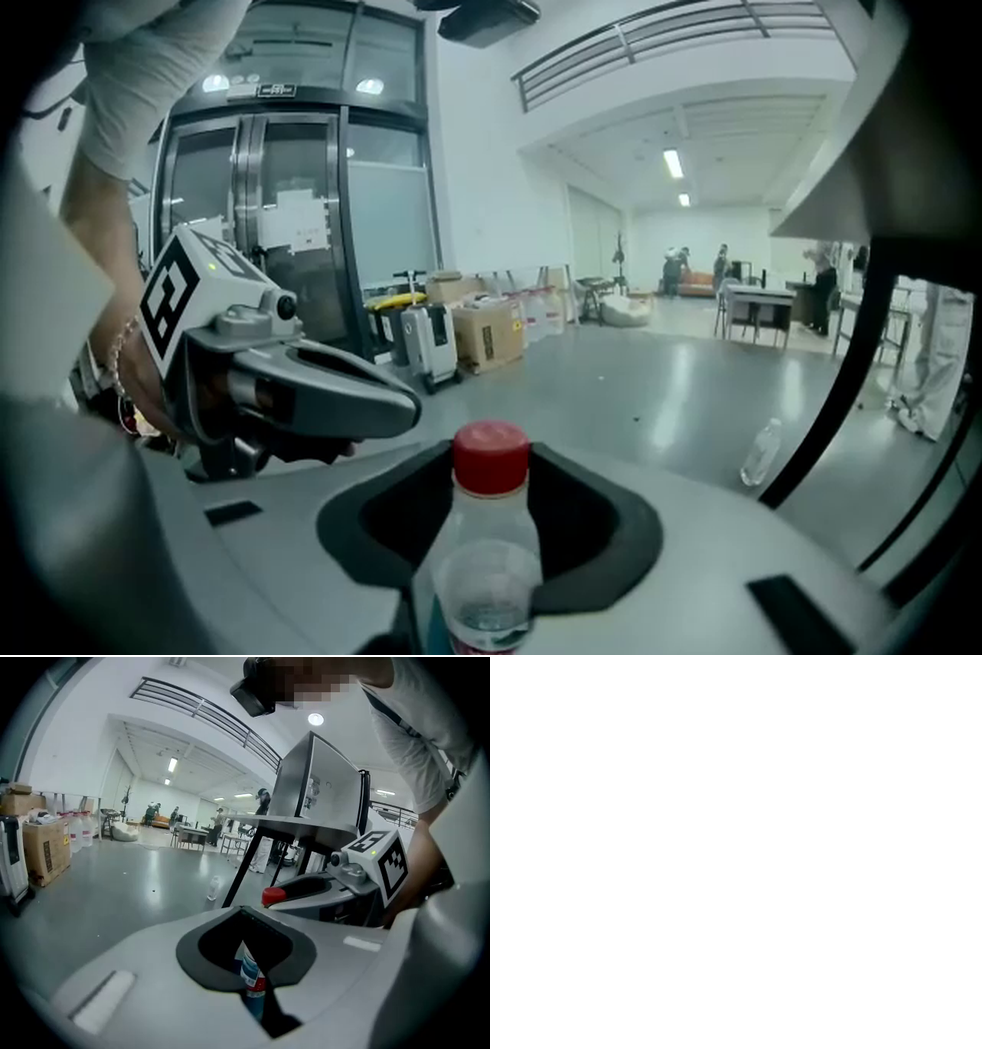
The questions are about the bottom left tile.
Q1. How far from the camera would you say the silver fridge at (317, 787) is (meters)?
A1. 0.600 m

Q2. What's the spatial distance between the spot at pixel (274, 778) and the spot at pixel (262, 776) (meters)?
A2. 0.570 m

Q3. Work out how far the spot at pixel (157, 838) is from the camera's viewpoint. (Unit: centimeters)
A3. 369.2 cm

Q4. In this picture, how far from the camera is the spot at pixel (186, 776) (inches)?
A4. 167.7 in

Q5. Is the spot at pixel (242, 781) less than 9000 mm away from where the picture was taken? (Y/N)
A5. Y

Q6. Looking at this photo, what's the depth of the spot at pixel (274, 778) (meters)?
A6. 3.330 m

